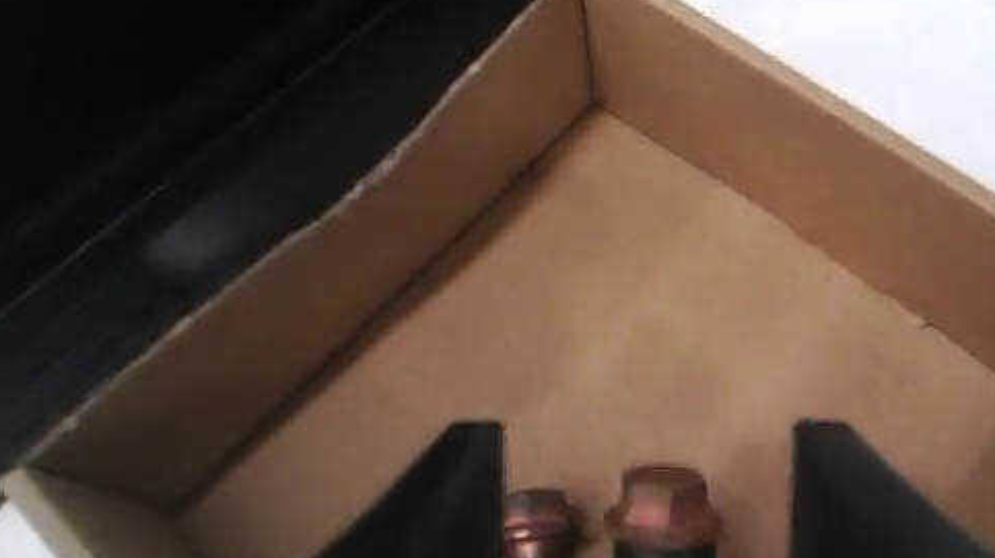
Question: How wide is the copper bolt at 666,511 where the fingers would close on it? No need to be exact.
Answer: 2 cm

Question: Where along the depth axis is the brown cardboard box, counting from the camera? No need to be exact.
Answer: 23 cm

